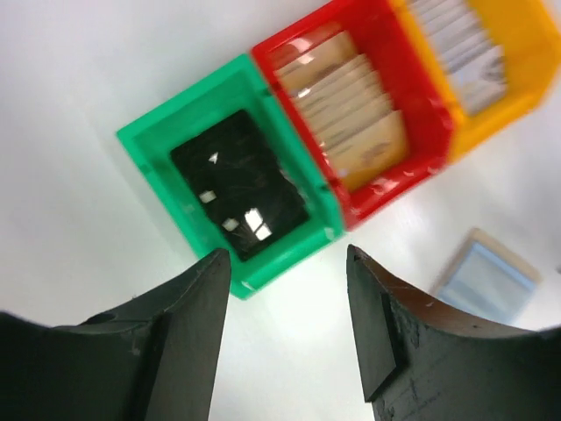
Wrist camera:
What's the lateral misalignment of the tan card at [379, 148] relative to the jaws? Use a full sentence.
The side offset from the fingertips to the tan card at [379, 148] works out to 9.1 cm right.
What is the projected distance from the fingertips to the tan card at [379, 148] along the approach direction? Use a full sentence.
Measured along the approach axis, the fingertips are short of the tan card at [379, 148] by 18.8 cm.
